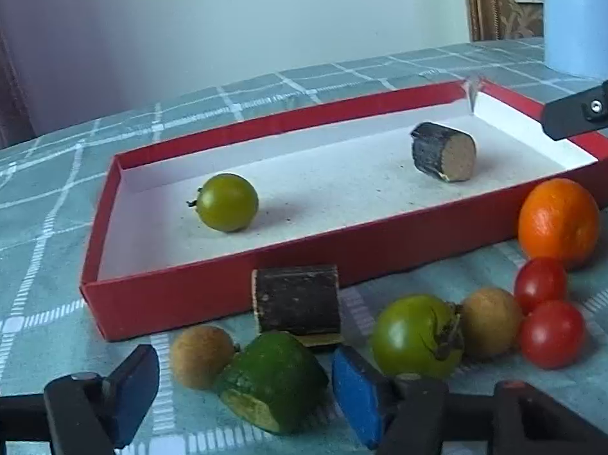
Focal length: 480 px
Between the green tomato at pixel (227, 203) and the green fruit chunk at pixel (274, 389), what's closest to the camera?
the green fruit chunk
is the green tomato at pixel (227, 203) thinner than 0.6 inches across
no
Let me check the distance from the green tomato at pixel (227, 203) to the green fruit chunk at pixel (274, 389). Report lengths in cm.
15.1 centimetres
